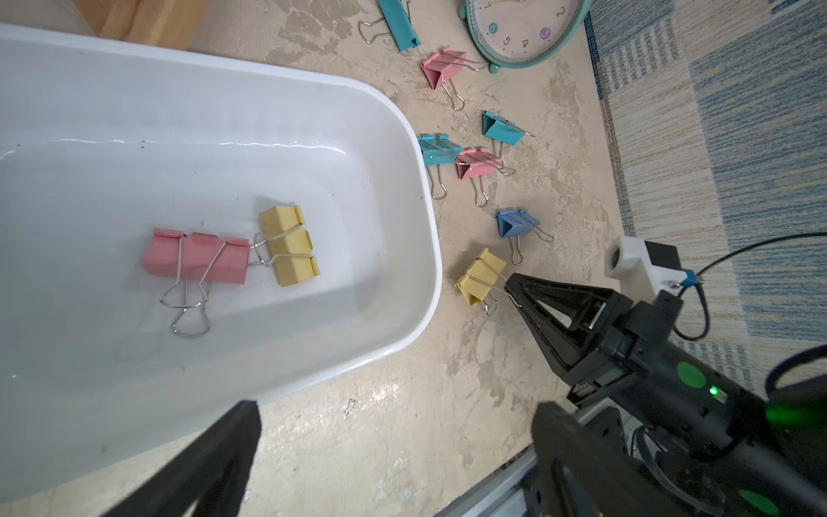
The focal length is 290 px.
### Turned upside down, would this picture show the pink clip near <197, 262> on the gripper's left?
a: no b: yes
a

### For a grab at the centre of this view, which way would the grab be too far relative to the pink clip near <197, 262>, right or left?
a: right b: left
a

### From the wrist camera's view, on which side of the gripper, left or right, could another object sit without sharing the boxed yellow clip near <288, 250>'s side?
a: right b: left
a

